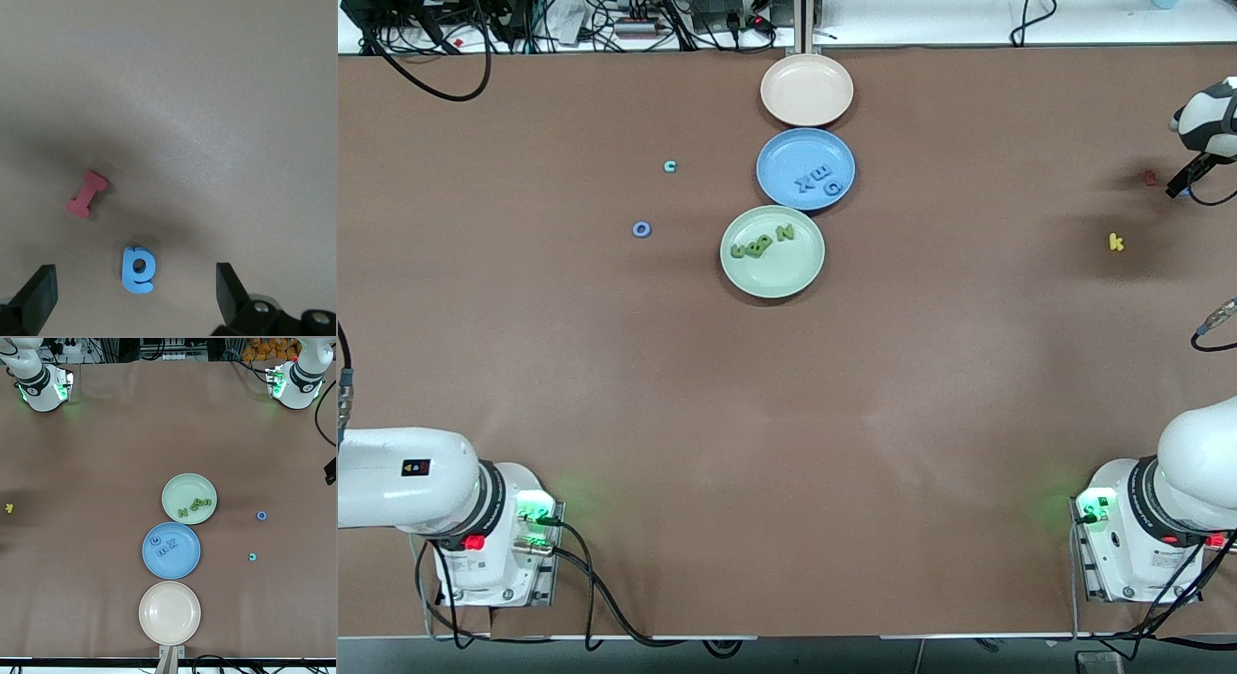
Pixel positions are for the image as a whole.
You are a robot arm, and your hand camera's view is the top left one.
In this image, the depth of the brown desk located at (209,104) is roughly 7.6 inches.
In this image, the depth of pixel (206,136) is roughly 7.7 inches.
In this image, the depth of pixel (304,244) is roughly 8.3 inches.
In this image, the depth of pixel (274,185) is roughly 8.0 inches.
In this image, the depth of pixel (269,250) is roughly 8.2 inches.
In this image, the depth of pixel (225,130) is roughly 7.7 inches.
